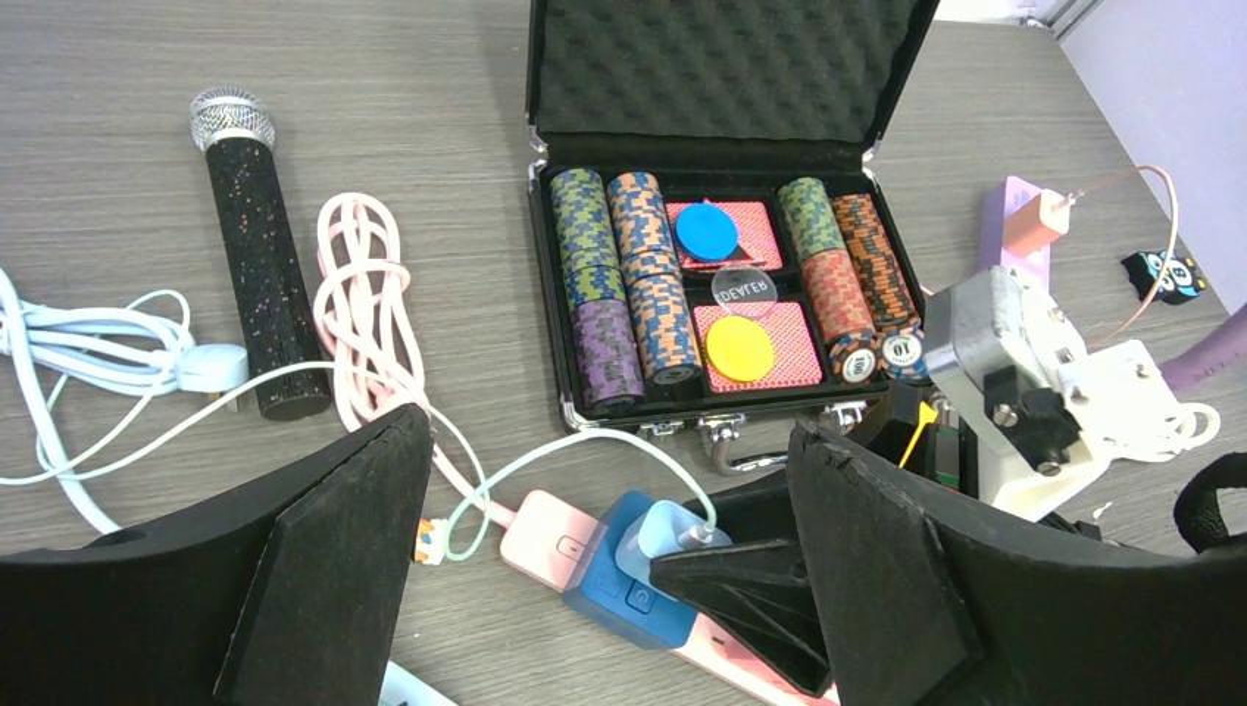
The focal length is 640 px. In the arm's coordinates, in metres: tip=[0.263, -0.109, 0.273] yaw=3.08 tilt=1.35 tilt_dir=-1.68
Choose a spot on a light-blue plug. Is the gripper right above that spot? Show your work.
Light-blue plug: at (663, 533)
Where the gripper would land: (512, 580)
Error right in the picture ≈ 0.054 m
Error up in the picture ≈ 0.004 m
Picture right, in the arm's axes = (cos(yaw), sin(yaw)) = (cos(3.08), sin(3.08)) = (-0.998, 0.062)
Picture up, in the arm's axes = (-sin(yaw), cos(yaw)) = (-0.062, -0.998)
Move = error right * picture right + error up * picture up = 0.054 * (-0.998, 0.062) + 0.004 * (-0.062, -0.998) = (-0.054, -0.001) m
New position = tip + move = (0.263, -0.109) + (-0.054, -0.001) = (0.209, -0.110) m
Length of the move = sqrt((-0.054)^2 + (-0.001)^2) = 0.054 m
Lined up (within 0.02 m)? 0.054 >= 0.02, so no
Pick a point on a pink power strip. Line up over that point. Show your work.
Pink power strip: at (547, 536)
Where the gripper would land: (512, 580)
Error right in the picture ≈ 0.017 m
Error up in the picture ≈ 0.021 m
Picture right, in the arm's axes = (cos(yaw), sin(yaw)) = (cos(3.08), sin(3.08)) = (-0.998, 0.062)
Picture up, in the arm's axes = (-sin(yaw), cos(yaw)) = (-0.062, -0.998)
Move = error right * picture right + error up * picture up = 0.017 * (-0.998, 0.062) + 0.021 * (-0.062, -0.998) = (-0.018, -0.020) m
New position = tip + move = (0.263, -0.109) + (-0.018, -0.020) = (0.245, -0.129) m
Length of the move = sqrt((-0.018)^2 + (-0.020)^2) = 0.027 m
Lined up before the move (within 0.02 m)? 0.027 >= 0.02, so no
